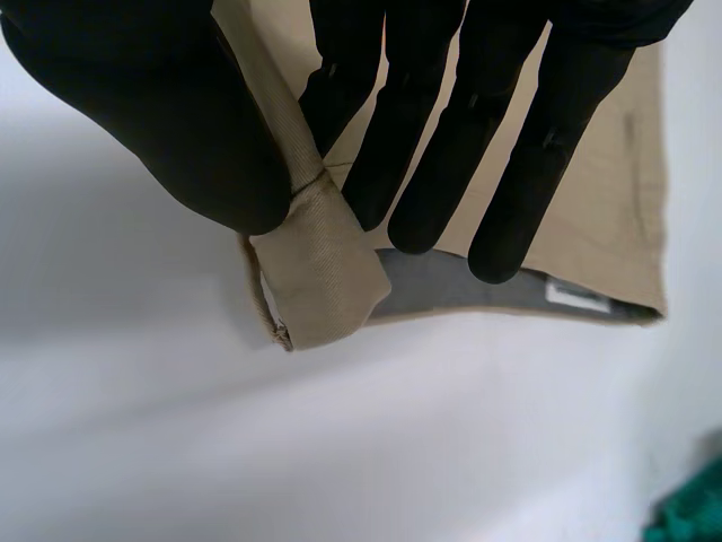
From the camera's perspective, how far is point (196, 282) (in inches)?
7.60

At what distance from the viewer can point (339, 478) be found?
0.740 feet

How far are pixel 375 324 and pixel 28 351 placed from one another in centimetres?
15.0

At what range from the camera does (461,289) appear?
0.843 ft

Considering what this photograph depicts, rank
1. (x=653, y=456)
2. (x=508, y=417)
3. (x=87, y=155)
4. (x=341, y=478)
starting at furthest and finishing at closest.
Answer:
(x=653, y=456) > (x=508, y=417) > (x=341, y=478) > (x=87, y=155)

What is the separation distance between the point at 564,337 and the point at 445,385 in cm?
9.9

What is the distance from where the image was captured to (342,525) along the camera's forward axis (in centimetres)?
22.7

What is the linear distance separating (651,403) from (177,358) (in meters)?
0.34

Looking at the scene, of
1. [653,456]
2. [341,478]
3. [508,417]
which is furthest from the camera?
[653,456]

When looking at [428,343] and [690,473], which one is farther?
[690,473]

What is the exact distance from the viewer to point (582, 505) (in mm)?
305

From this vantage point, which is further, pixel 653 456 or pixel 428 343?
pixel 653 456

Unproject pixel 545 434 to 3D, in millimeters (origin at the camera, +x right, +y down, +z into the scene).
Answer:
(123, 109, 287)

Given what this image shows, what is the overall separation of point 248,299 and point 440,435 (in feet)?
0.44

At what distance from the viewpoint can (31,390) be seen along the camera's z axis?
17.1 cm

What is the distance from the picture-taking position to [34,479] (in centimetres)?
17.3

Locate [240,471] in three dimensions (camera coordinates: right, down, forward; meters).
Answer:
(-0.054, 0.094, 0.204)

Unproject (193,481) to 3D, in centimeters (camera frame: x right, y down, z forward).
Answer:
(-7.2, 9.5, 19.5)

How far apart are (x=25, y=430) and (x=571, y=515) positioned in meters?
0.32

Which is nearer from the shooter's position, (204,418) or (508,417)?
(204,418)

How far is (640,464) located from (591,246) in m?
0.17

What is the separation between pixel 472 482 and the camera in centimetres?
26.3

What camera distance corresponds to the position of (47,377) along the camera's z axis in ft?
0.57
